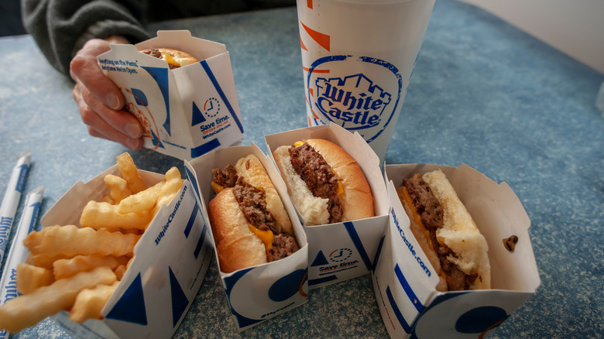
> Let me know the depth of the crinkle-cut french fry at 79,242. Roughly is fine.
Approximately 17 cm
> distance the carton flap at 489,221 and the white and blue carton at 264,278
Roughly is fine.
Approximately 12 cm
> whats closer to the camera the spot at 581,214 or the carton flap at 489,221
The carton flap at 489,221
> How far back from the lens is the hamburger bun at 447,233? Roughly is fine.
Approximately 19 cm
> Say the depth of the spot at 138,128. Roughly is fine.
Approximately 28 cm
